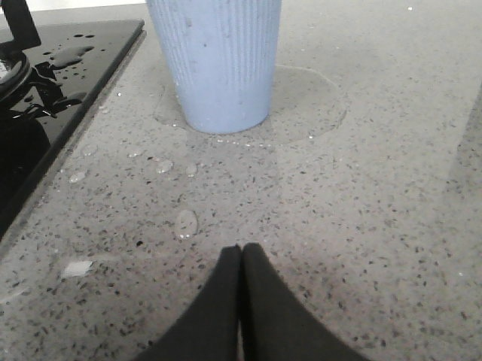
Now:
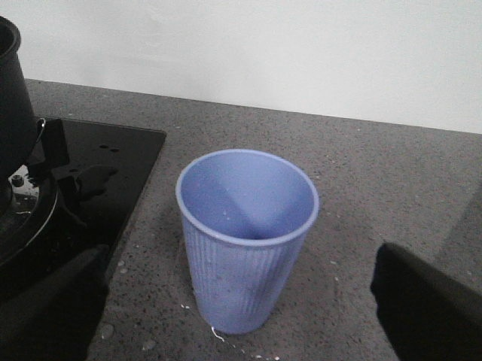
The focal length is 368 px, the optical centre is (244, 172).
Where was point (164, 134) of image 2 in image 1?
[142, 21]
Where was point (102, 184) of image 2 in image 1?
[78, 58]
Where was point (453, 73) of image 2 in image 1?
out of view
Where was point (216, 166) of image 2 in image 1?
out of view
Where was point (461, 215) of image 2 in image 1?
[474, 29]
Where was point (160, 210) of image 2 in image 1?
[142, 70]
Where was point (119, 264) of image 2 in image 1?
[100, 107]
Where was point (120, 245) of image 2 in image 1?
[101, 96]
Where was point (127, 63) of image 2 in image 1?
out of view
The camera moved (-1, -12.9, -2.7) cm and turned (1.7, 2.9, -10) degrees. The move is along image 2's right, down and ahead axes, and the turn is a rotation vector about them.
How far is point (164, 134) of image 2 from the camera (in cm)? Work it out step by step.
Same point in image 1: (142, 21)
Lens distortion: small
Corrected for the turn = (142, 21) rotated by (-1.7, -2.9, 10) degrees = (150, 15)
Parallax in y = 15 - 134 = -119 px
Pixels from centre = 15 - 172 = -157 px
Depth = (focal length * move down - pixels from centre * move ahead) / parallax = (368 * (-12.9) - (-157) * (-2.7)) / (-119) = (-4747.2 - 423.9) / (-119) = -5171.1 / (-119) = 43.5 cm
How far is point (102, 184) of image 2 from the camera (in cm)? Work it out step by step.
Same point in image 1: (78, 58)
Lens distortion: small
Corrected for the turn = (78, 58) rotated by (-1.7, -2.9, 10) degrees = (79, 38)
Parallax in y = 38 - 184 = -146 px
Pixels from centre = 38 - 172 = -134 px
Depth = (focal length * move down - pixels from centre * move ahead) / parallax = (368 * (-12.9) - (-134) * (-2.7)) / (-146) = (-4747.2 - 361.8) / (-146) = -5109 / (-146) = 35.0 cm
